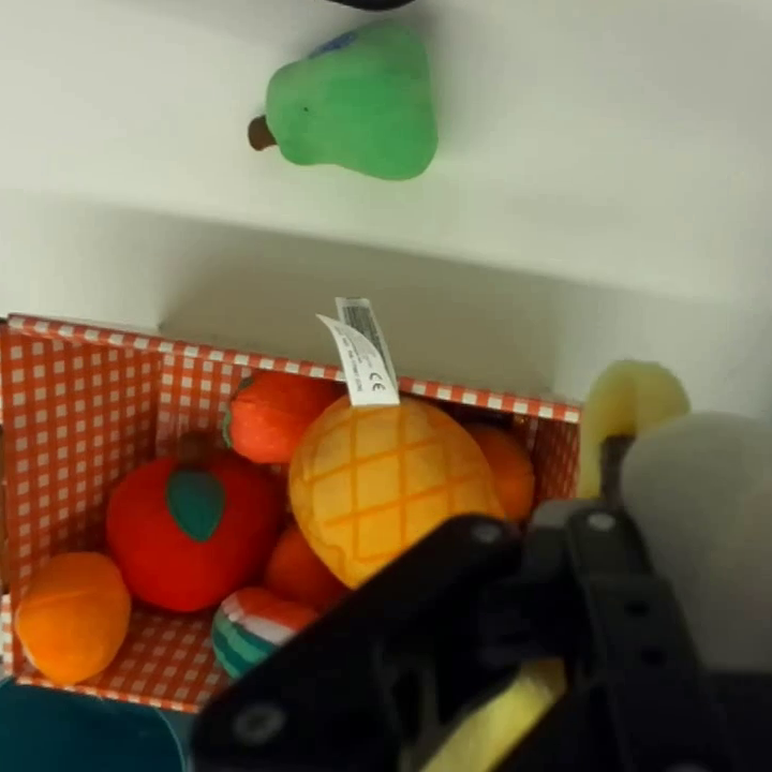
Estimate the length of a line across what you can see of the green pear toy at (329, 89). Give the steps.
True size: about 7.8 cm
Edge pixels: (269, 79), (436, 107)
Size in the image = sqrt((436 - 269)^2 + (107 - 79)^2) = 169 px
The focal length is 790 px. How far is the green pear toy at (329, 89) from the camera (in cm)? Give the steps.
Distance from the camera = focal length * true size / size in the image = 790 * 7.8 / 169 = 36.5 cm
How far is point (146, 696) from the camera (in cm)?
37.4
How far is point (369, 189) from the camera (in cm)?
40.4
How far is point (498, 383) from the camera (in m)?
0.43
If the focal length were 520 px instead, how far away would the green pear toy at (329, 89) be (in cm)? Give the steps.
Distance from the camera = focal length * true size / size in the image = 520 * 7.8 / 169 = 24.0 cm
